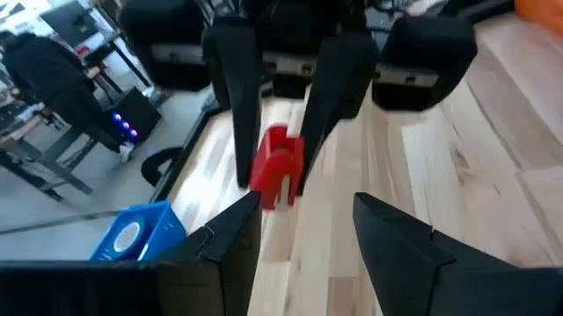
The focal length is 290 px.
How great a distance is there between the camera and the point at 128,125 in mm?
3081

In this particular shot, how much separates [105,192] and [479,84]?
3.158 meters

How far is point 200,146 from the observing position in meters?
0.609

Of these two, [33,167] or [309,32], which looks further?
[33,167]

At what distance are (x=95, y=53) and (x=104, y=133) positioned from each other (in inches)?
53.99

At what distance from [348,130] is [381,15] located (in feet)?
0.874

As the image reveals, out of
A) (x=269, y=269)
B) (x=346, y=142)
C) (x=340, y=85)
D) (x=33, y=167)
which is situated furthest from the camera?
(x=33, y=167)

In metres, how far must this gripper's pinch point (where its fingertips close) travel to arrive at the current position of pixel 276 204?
0.020

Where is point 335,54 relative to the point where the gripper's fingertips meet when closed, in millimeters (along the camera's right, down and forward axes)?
(16, -71, 30)

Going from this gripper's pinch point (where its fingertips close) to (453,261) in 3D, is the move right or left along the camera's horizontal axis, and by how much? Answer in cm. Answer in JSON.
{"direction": "right", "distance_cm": 2.5}

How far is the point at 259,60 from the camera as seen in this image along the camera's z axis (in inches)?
5.96

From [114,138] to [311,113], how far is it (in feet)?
11.188

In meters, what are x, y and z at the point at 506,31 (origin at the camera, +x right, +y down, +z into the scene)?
(0.323, -0.188, 0.408)

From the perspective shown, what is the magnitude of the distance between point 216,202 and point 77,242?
2.579 metres

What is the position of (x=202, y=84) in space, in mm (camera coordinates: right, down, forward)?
(-55, -52, 194)

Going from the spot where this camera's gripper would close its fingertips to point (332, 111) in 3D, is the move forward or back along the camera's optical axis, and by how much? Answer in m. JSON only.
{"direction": "forward", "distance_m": 0.028}

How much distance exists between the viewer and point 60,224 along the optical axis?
2.762 meters

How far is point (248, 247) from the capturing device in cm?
8.3

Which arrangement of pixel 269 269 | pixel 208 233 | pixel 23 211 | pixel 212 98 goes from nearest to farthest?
pixel 208 233, pixel 269 269, pixel 212 98, pixel 23 211

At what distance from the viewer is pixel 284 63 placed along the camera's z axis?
16.8 cm

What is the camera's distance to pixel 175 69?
0.191 m

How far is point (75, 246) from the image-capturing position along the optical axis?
2335mm

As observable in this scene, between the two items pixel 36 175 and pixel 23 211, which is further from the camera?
pixel 23 211

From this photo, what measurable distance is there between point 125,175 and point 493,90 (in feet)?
10.162

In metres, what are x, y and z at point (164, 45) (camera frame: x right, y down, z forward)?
(-0.070, -0.069, 0.169)

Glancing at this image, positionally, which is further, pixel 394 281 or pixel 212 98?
pixel 212 98

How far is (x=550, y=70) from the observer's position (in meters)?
0.324
